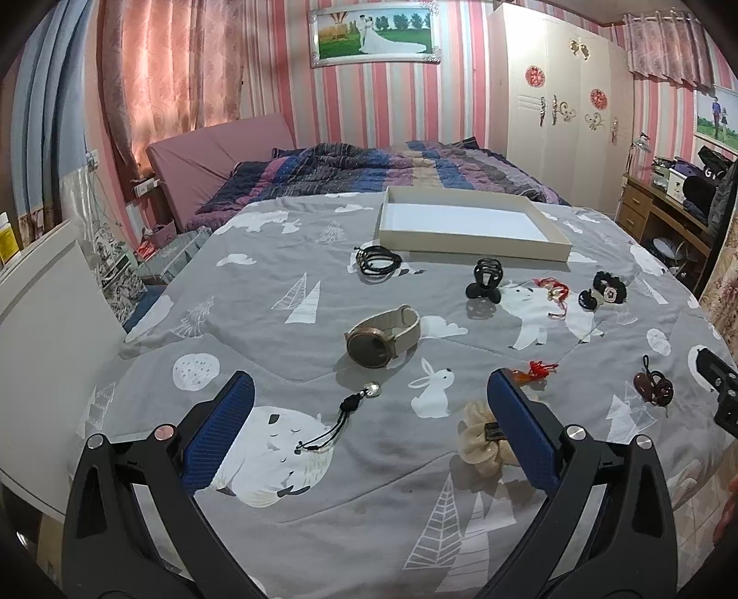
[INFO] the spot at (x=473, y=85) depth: 7.5 ft
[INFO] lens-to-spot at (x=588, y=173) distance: 6.8 ft
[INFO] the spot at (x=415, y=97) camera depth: 8.1 ft
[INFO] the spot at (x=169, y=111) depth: 3.7 ft
